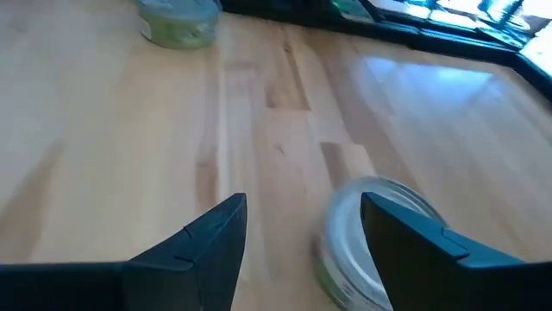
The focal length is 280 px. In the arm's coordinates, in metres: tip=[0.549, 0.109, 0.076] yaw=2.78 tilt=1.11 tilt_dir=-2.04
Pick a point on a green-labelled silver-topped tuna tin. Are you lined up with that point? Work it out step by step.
Green-labelled silver-topped tuna tin: pixel (177, 21)
Going straight down, the gripper lands at: (270, 274)
Error right in the image: about -0.109 m
Error up in the image: about 0.223 m
Image right, in the arm's axes = (cos(yaw), sin(yaw)) = (cos(2.78), sin(2.78)) = (-0.935, 0.354)
Image up, in the arm's axes = (-sin(yaw), cos(yaw)) = (-0.354, -0.935)
Move = error right * image right + error up * image up = -0.109 * (-0.935, 0.354) + 0.223 * (-0.354, -0.935) = (0.023, -0.247) m
New position = tip + move = (0.549, 0.109) + (0.023, -0.247) = (0.572, -0.138) m
Length of the move = sqrt(0.023^2 + (-0.247)^2) = 0.248 m
Lined up (within 0.02 m)? 0.248 >= 0.02, so no
